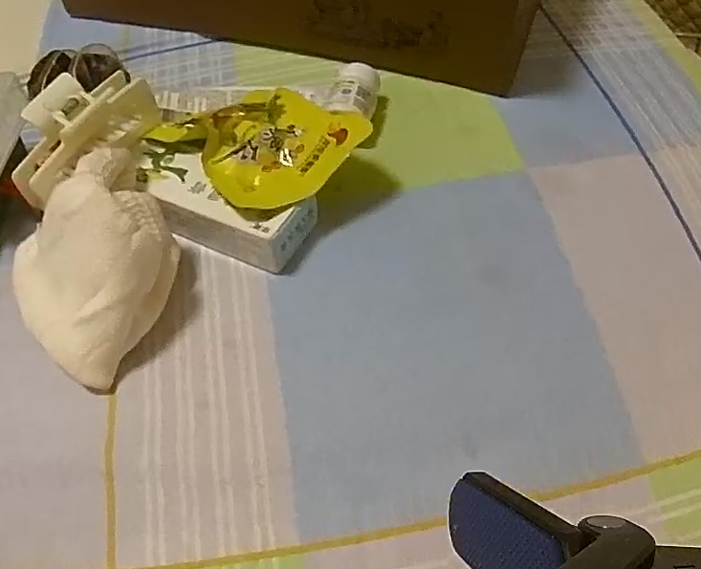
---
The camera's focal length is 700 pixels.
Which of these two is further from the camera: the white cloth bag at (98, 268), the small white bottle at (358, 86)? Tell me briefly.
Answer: The small white bottle.
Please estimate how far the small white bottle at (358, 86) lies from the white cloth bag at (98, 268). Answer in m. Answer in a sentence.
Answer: The distance is about 0.179 metres.
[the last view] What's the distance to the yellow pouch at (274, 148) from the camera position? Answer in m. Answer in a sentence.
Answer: I'd estimate 0.347 metres.
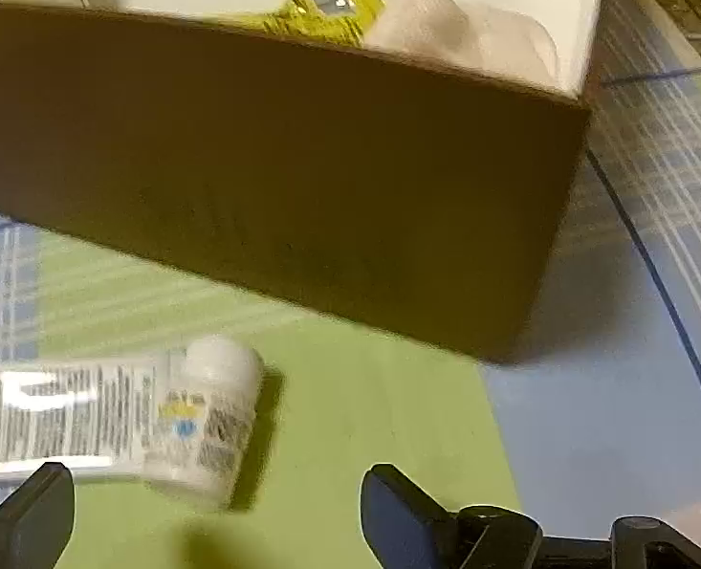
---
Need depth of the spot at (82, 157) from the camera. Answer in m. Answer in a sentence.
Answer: I'd estimate 0.207 metres.
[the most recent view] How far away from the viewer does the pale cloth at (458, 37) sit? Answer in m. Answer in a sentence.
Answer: I'd estimate 0.209 metres.
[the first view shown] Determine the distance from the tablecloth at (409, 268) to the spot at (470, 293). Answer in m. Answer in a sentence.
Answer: My estimate is 0.031 metres.
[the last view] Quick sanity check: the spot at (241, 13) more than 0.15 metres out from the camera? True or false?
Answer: True.
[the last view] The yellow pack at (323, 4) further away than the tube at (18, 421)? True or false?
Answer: True.
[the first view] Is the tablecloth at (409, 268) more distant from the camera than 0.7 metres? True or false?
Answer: False.
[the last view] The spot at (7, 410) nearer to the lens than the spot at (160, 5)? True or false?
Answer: True.
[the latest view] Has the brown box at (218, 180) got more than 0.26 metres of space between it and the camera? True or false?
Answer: False.
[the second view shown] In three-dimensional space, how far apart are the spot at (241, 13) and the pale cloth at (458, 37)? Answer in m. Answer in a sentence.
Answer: They're about 0.147 metres apart.
